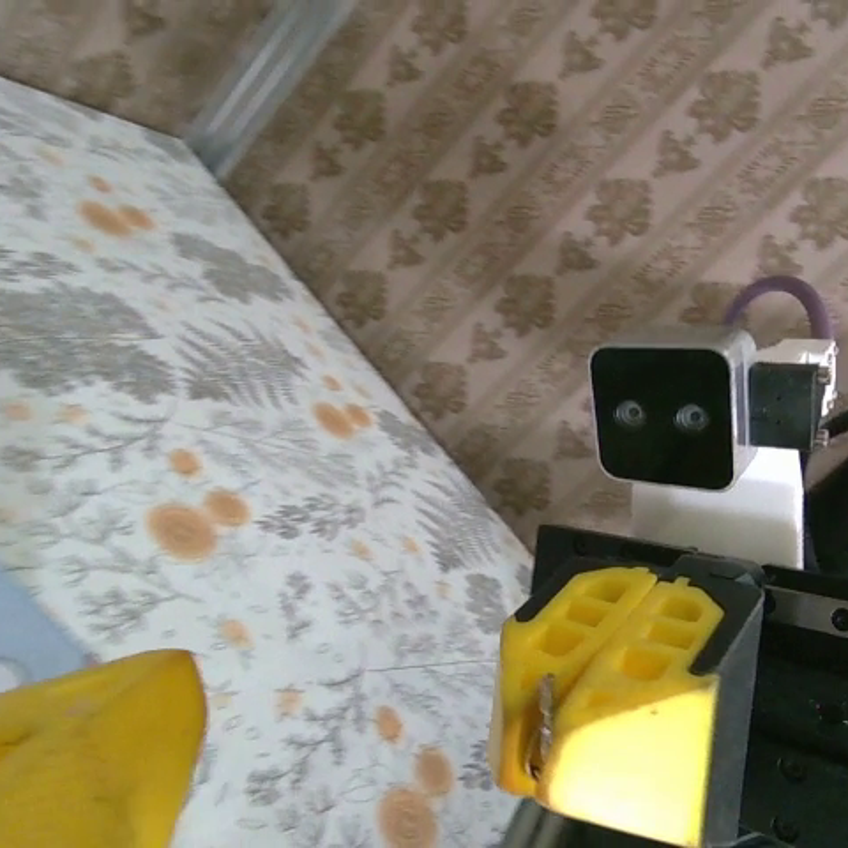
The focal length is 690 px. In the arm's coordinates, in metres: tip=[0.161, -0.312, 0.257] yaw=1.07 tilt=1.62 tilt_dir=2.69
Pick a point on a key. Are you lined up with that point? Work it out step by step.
Key: at (546, 721)
Going straight down, the gripper lands: below the picture
Offset right in the picture ≈ 0.024 m
Offset up in the picture ≈ 0.025 m
Picture right, in the arm's axes = (cos(yaw), sin(yaw)) = (cos(1.07), sin(1.07)) = (0.480, 0.877)
Picture up, in the arm's axes = (-sin(yaw), cos(yaw)) = (-0.877, 0.480)
Move = offset right × picture right + offset up × picture up = 0.024 × (0.480, 0.877) + 0.025 × (-0.877, 0.480) = (-0.010, 0.033) m
Target = tip + move = (0.161, -0.312) + (-0.010, 0.033) = (0.151, -0.279) m
Length of the move = √((-0.010)² + 0.033²) = 0.034 m
Lined up (within 0.02 m)? 0.034 ≥ 0.02, so no
